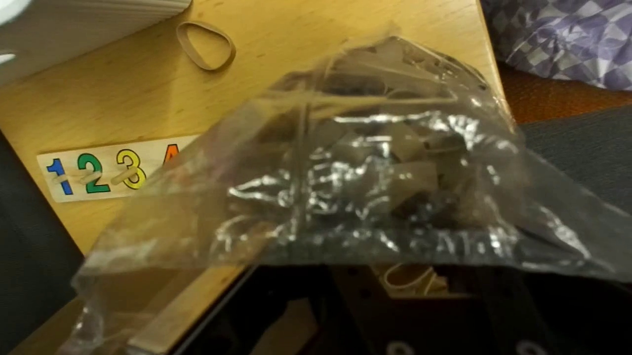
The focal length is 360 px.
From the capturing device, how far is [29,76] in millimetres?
351

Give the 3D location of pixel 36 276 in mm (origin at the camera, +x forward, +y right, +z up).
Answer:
(402, -308, -109)

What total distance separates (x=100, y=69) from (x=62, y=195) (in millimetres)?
151

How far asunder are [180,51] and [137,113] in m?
0.076

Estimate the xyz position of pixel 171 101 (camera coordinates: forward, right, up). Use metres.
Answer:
(0.331, -0.131, 0.070)

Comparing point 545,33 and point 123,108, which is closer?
point 545,33

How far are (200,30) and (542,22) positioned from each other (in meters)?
0.266

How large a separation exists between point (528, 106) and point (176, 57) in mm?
317

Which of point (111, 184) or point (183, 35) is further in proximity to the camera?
point (111, 184)

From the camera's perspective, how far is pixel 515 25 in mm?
286

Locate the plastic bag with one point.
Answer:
(345, 197)

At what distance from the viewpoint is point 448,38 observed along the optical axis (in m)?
0.272

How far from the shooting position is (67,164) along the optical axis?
37.5 cm

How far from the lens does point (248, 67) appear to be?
12.09 inches

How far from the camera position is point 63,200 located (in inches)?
15.45

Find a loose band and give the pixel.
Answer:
[187,47]

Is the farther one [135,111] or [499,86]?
[135,111]

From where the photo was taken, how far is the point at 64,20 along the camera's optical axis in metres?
0.205

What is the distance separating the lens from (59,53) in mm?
288
